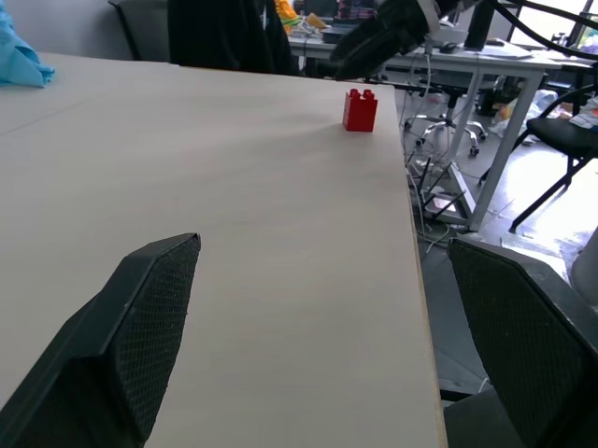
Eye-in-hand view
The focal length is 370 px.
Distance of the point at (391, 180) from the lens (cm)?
33.7 cm.
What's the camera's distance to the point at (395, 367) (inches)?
Approximately 6.6 in.
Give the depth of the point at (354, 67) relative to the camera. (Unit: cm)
I'd estimate 41.8 cm.
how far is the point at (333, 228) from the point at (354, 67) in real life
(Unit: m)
The distance is about 0.242 m.
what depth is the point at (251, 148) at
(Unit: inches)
Looks like 15.1 in.
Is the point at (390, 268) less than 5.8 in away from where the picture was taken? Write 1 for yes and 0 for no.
0
